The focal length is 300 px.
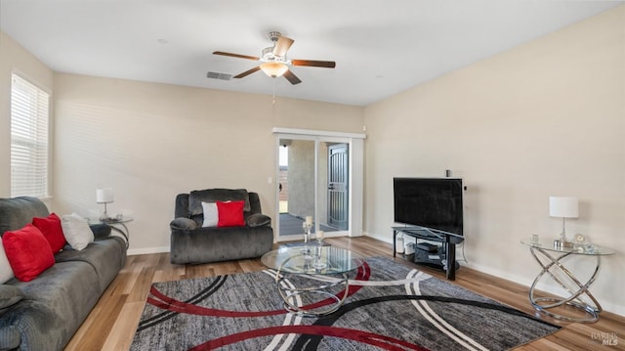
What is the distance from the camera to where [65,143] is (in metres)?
4.54

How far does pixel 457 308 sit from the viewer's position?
290 cm

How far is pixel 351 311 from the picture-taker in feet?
9.27

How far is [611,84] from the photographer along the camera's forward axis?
2854 mm

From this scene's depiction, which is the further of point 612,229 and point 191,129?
point 191,129

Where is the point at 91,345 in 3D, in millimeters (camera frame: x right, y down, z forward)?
(-1637, 1257, 2252)

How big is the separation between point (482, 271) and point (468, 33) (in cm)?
293

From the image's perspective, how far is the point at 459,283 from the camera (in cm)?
361

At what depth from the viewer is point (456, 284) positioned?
357cm

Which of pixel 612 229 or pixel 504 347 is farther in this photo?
pixel 612 229

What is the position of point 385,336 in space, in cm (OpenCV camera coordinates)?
(57, 126, 239)

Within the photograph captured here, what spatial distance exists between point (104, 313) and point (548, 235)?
4.52 meters

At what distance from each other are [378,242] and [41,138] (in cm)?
557

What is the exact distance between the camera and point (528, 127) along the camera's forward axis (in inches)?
138

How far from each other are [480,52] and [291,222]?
4.14 meters

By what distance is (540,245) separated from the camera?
2900 millimetres

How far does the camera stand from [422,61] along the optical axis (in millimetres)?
4020

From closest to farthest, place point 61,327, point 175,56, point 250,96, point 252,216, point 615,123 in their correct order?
point 61,327 → point 615,123 → point 175,56 → point 252,216 → point 250,96

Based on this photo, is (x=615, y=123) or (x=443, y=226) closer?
(x=615, y=123)

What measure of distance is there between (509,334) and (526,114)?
7.97 feet

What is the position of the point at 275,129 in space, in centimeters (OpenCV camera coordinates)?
(-68, -85, 566)

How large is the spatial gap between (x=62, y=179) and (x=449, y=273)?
557 centimetres

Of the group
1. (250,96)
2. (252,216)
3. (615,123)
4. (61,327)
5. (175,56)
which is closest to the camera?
(61,327)
